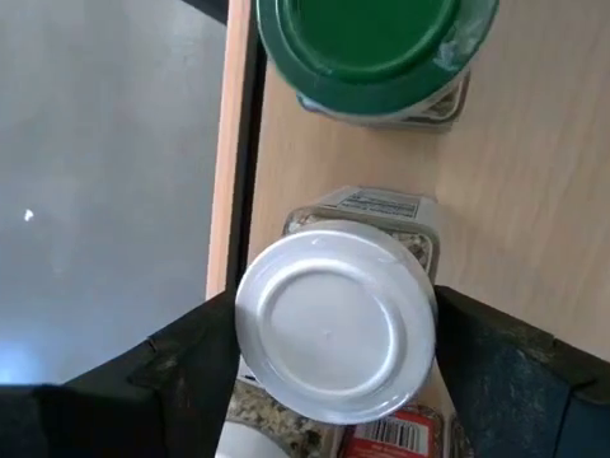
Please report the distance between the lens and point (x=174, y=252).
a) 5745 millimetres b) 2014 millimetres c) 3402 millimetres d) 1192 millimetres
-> d
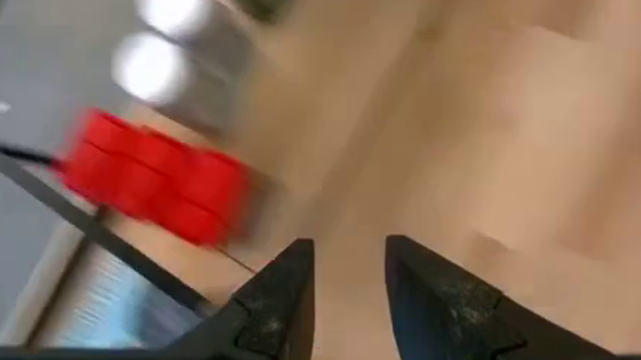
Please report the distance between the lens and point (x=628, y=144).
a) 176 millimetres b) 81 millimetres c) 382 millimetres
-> c
